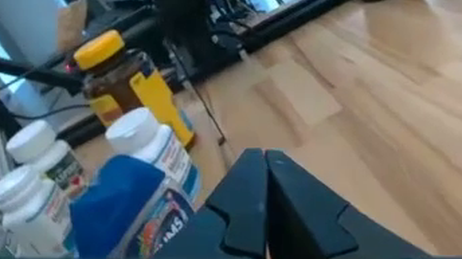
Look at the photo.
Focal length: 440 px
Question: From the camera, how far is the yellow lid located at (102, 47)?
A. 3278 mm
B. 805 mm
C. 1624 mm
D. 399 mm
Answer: D

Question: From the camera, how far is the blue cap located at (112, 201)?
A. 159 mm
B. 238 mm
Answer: B

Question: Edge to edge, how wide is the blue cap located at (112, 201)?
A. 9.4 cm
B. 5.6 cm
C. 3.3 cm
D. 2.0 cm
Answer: C

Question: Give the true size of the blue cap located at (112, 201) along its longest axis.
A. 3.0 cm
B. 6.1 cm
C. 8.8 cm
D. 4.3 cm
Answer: B

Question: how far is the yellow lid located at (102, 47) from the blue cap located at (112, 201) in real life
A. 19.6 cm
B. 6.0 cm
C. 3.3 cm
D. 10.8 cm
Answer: A

